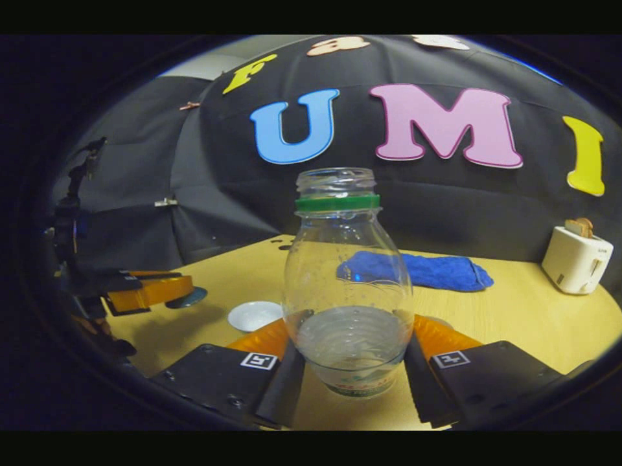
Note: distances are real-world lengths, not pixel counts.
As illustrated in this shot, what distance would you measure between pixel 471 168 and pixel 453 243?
0.830 feet

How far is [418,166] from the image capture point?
486 mm

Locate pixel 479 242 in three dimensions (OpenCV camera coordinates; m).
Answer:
(0.480, 0.018, 0.474)

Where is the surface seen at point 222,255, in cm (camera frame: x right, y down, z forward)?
(-32.5, 8.5, 72.6)

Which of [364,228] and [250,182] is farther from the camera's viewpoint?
[250,182]

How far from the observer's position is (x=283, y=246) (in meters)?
0.763

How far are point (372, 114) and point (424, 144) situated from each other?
0.168 m

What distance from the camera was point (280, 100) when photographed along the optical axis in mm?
602

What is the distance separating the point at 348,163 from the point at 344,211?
55.0 cm

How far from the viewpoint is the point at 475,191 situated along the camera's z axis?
43.0cm

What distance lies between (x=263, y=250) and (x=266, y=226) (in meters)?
0.162

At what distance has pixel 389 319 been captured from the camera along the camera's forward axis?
8.1 cm

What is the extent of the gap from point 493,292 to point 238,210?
2.979 ft

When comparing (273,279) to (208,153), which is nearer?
(273,279)

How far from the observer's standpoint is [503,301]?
0.894 ft

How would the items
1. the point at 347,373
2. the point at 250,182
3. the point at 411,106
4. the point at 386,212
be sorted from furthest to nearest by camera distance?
the point at 250,182, the point at 386,212, the point at 411,106, the point at 347,373

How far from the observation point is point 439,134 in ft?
1.380

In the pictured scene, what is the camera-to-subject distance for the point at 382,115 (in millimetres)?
477

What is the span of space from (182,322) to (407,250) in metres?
0.643

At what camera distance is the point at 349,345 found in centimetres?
8.1

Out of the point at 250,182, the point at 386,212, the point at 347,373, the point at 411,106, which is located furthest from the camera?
the point at 250,182

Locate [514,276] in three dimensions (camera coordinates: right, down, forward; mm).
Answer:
(516, 112, 351)
